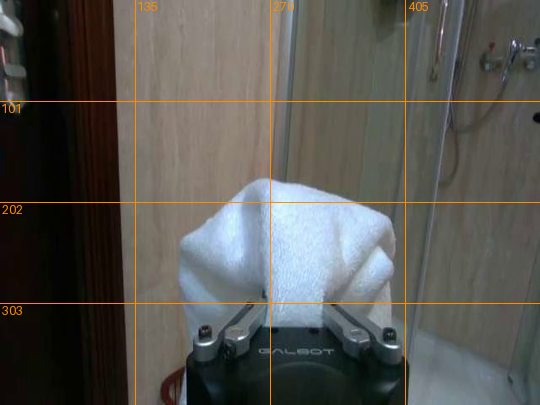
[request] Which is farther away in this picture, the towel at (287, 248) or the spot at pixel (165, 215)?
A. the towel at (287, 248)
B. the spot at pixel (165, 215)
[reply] B
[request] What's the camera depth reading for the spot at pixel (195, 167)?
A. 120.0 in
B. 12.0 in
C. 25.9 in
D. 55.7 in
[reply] C
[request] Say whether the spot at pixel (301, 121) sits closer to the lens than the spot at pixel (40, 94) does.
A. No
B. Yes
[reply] A
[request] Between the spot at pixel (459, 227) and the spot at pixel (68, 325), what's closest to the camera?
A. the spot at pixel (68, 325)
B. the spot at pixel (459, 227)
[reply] A
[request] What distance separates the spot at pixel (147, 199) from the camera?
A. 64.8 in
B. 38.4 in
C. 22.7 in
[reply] C
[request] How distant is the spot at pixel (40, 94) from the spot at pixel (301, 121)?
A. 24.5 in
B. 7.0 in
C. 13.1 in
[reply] A
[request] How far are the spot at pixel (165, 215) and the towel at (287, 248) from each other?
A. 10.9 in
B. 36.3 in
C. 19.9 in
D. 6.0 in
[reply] C
